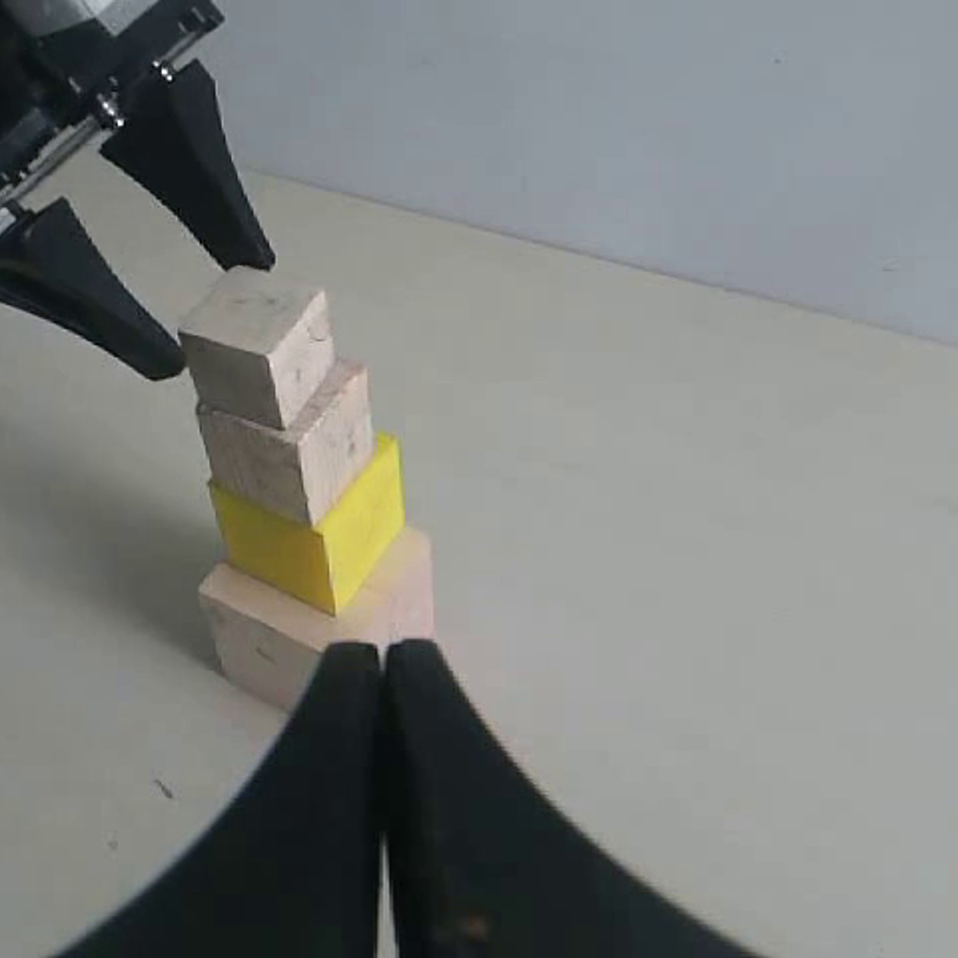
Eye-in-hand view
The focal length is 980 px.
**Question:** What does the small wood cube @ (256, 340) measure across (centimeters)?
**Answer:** ~5.7 centimeters.

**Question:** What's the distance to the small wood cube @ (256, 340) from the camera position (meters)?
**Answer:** ~0.342 meters.

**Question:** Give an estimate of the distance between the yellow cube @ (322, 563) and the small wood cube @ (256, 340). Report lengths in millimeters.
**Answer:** ~113 millimeters.

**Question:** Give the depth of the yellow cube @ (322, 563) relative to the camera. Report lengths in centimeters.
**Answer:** ~41.2 centimeters.

